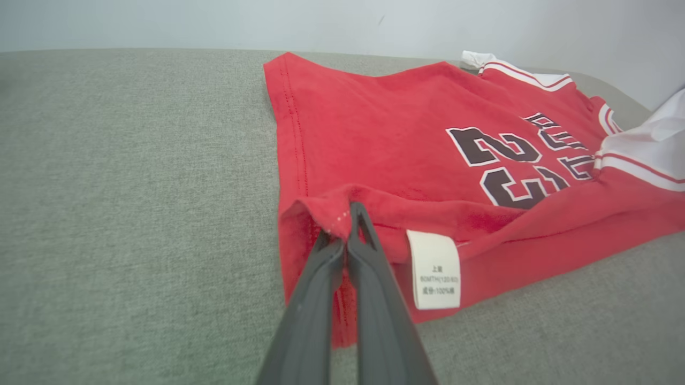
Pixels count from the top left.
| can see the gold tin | No |
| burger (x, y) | No burger visible |
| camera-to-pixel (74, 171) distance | 15 centimetres |
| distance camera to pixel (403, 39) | 49 centimetres |
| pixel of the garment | (375, 139) |
